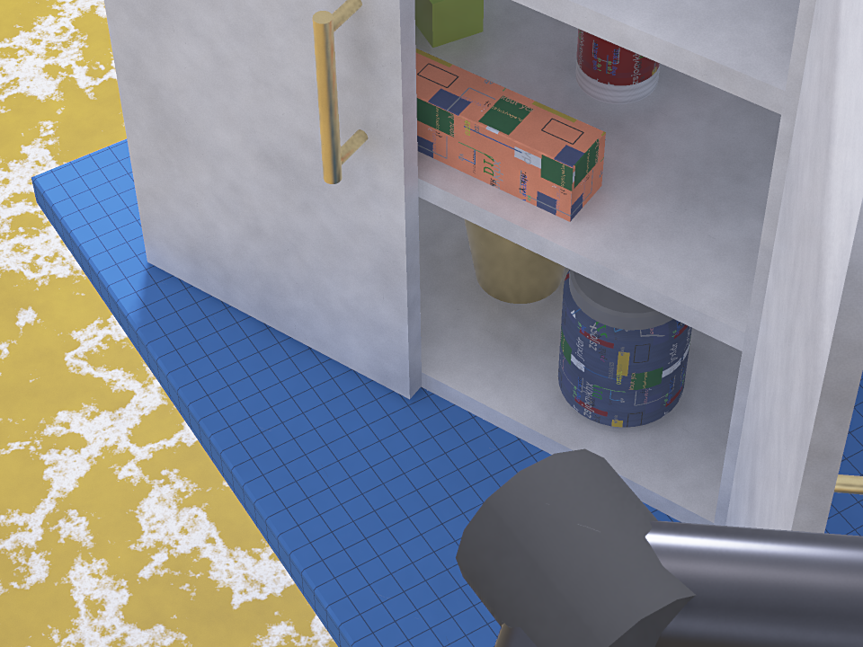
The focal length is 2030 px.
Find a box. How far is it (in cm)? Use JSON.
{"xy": [506, 138], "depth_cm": 115.7}
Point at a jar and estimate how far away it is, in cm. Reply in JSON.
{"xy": [618, 355], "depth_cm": 124.1}
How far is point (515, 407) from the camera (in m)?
1.312
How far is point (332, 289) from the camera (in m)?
1.303
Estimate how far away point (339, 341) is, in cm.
133.8
